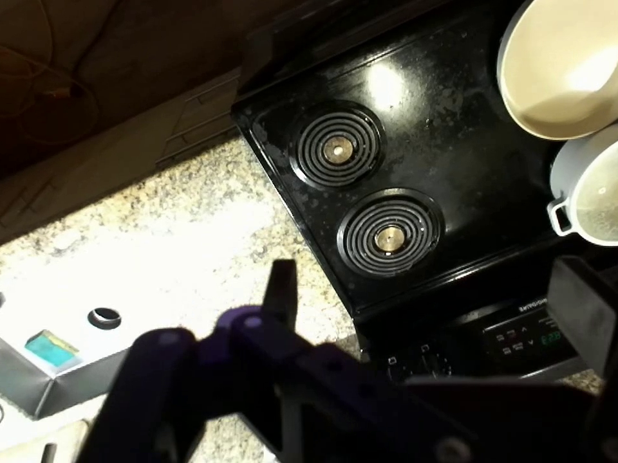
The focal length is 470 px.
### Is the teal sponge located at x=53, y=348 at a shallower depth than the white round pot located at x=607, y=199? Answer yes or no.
No

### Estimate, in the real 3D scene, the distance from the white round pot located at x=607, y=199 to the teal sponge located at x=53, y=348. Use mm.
1420 millimetres

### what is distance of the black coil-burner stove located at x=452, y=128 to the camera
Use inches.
33.8 inches

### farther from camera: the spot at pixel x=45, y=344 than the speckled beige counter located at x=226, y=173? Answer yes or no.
Yes

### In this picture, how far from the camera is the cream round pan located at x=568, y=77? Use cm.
82.5 centimetres

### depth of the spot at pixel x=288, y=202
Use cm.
92.3 centimetres

